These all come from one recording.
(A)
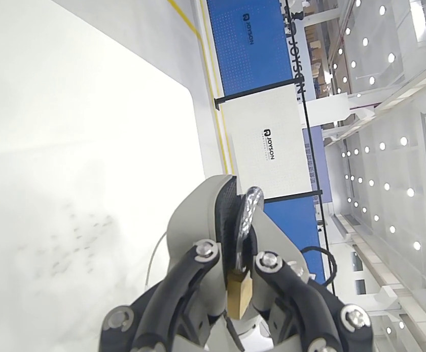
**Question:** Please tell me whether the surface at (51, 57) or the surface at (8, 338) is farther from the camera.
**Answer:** the surface at (51, 57)

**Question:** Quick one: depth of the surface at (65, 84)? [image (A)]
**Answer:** approximately 33.6 centimeters

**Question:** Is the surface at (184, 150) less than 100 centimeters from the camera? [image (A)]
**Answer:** yes

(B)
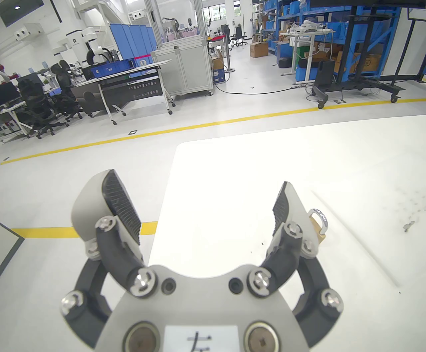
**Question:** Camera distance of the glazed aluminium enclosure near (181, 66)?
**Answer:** approximately 265.6 centimeters

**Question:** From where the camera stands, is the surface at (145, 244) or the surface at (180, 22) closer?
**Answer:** the surface at (145, 244)

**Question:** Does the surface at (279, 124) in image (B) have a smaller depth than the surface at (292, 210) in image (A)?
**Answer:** yes

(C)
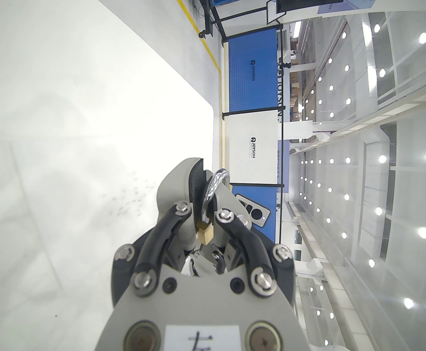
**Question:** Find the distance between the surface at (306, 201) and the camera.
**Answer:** approximately 717.3 centimeters

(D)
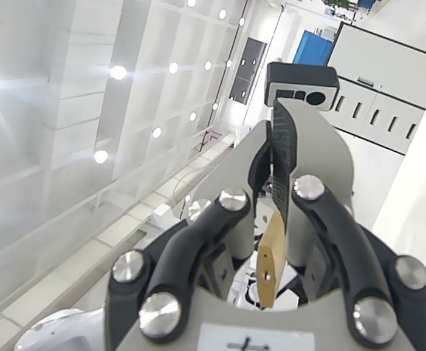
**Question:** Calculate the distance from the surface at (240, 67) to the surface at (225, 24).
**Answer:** approximately 98.9 centimeters

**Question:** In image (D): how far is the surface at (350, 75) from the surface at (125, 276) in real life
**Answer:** approximately 207.2 centimeters

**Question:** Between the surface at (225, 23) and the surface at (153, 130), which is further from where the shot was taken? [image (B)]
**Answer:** the surface at (225, 23)

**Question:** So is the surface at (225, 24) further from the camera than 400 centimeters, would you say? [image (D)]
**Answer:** yes

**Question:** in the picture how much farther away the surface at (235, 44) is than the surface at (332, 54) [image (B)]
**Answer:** approximately 361.7 centimeters

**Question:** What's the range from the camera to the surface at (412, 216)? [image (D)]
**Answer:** approximately 43.1 centimeters

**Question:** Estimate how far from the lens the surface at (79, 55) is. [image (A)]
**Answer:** approximately 36.4 centimeters

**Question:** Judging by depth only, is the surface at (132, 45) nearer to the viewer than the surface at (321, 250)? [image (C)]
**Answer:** yes

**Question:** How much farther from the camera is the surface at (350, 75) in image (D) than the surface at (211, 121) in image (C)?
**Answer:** 110.6 centimeters

